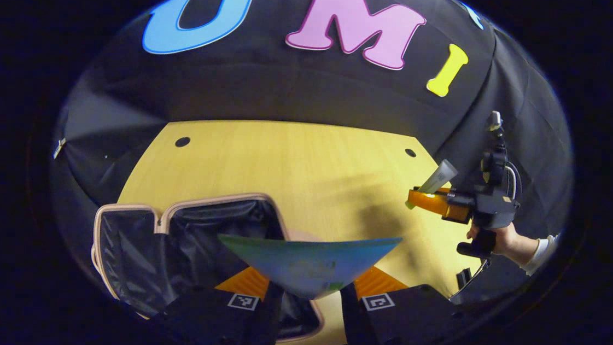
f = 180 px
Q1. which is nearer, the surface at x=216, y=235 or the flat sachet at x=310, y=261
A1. The flat sachet at x=310, y=261.

